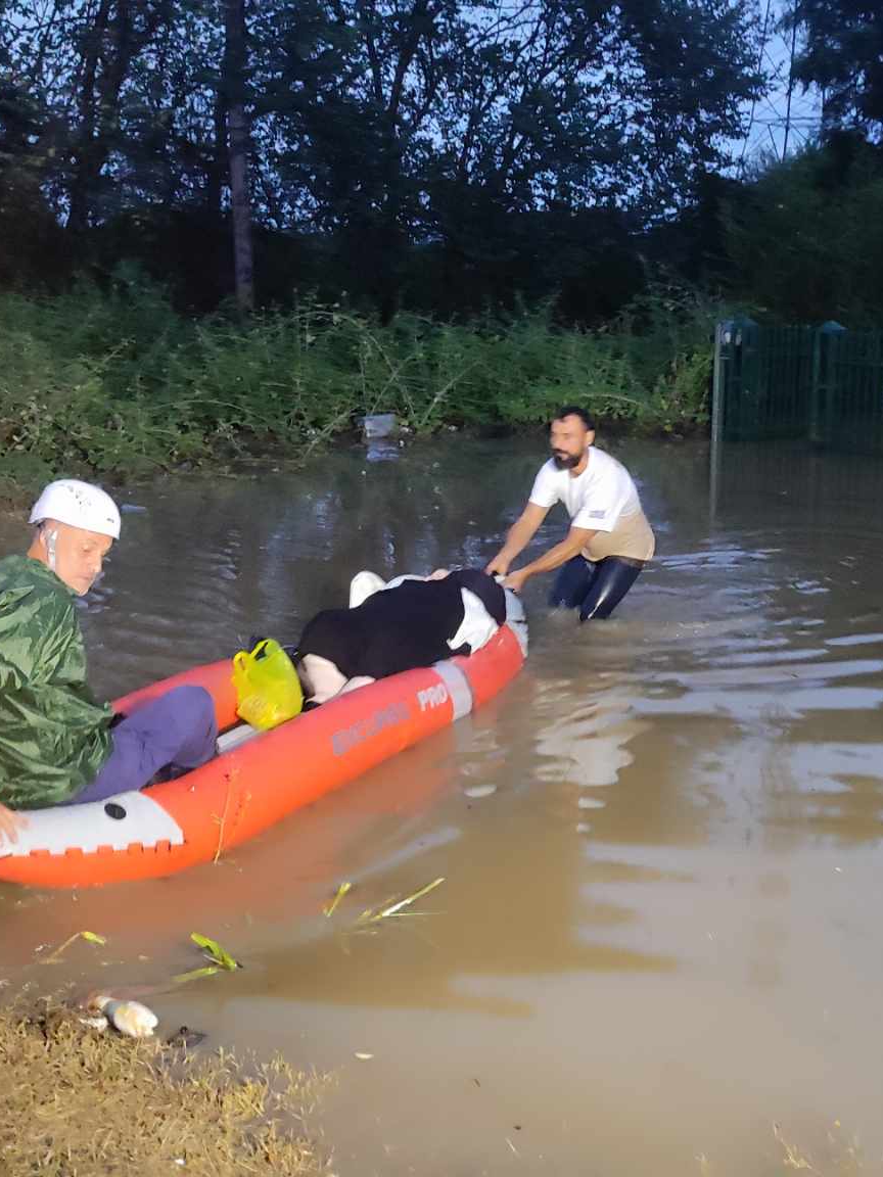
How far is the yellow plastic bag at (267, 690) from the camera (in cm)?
587.5
